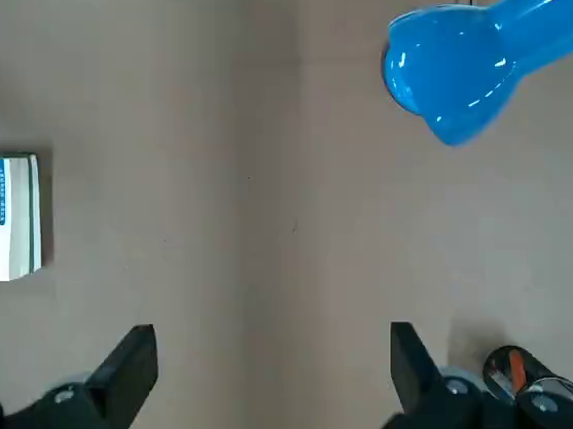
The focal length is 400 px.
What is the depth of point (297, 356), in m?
0.590
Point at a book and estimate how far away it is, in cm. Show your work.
Pixel: (3, 183)
Endpoints: (4, 156), (4, 280)
Span in pixels = 280 - 156 = 124 px
Physical span: about 16.8 cm
Depth = focal length * physical span / span in pixels = 400 * 16.8 / 124 = 54.2 cm
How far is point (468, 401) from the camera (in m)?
0.090
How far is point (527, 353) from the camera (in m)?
0.573
